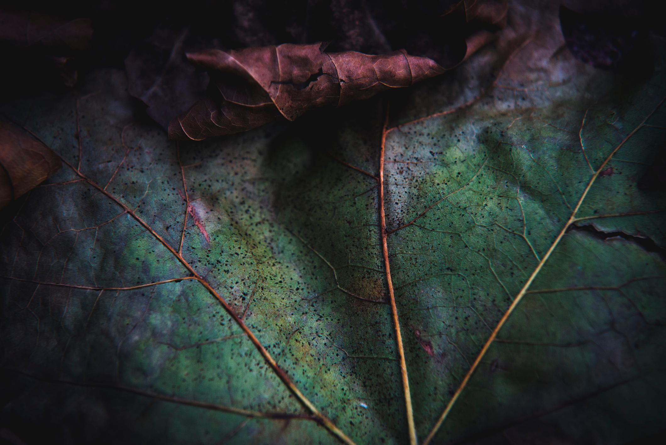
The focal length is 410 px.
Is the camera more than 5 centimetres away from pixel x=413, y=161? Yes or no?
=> Yes.
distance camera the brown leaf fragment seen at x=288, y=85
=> 9.0 centimetres.
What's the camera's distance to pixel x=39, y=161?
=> 9.1 centimetres.
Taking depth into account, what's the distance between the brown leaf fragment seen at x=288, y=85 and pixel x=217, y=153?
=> 2.5 centimetres.
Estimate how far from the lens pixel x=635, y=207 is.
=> 8.7 centimetres.
